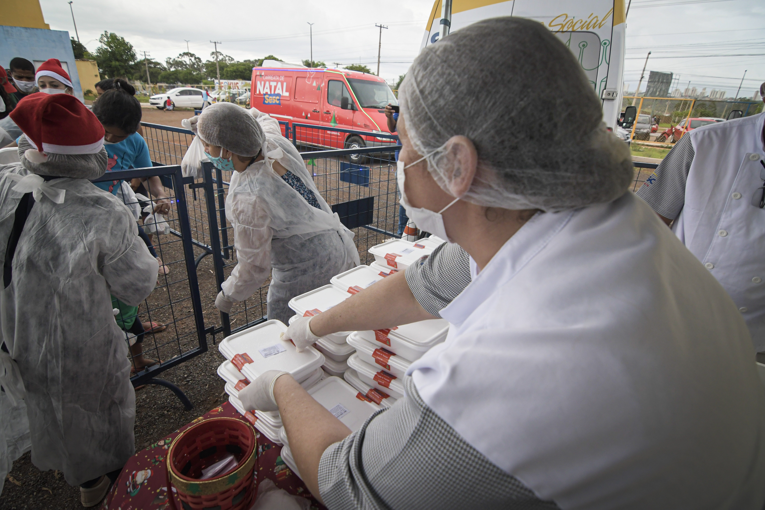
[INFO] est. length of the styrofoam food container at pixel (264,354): 0.218 m
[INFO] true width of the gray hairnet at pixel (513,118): 0.291 m
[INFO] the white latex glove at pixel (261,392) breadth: 0.090 m
